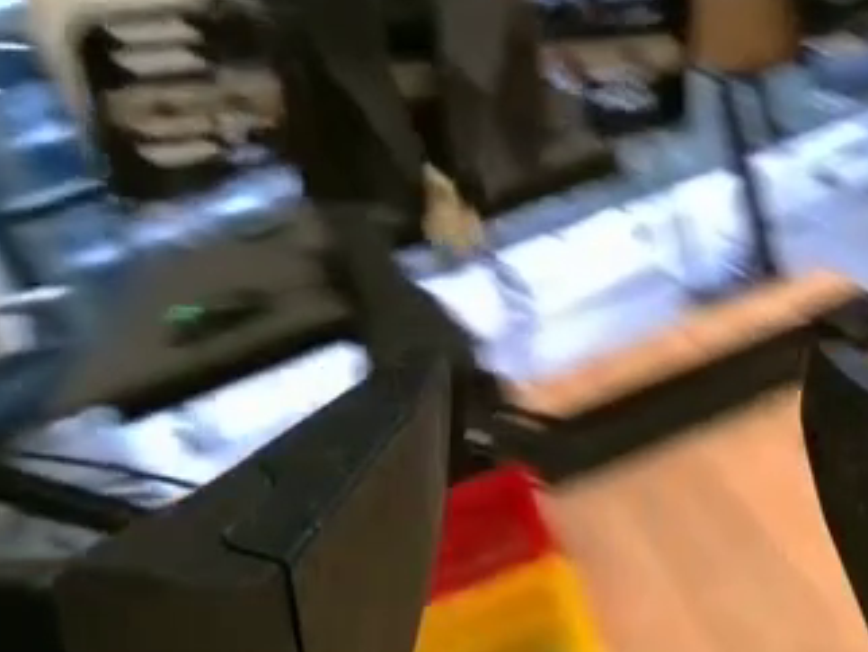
Query: Aligning with the yellow tray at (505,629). Lateral correction? Vertical correction? Roughly is fine.
Result: Left 40 millimeters and down 335 millimeters.
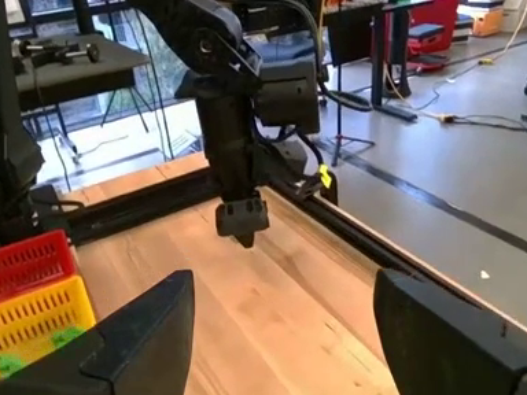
Query: Aligning with the yellow tray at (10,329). Lateral correction? Vertical correction? Roughly is fine.
Result: Left 256 millimeters and down 218 millimeters.
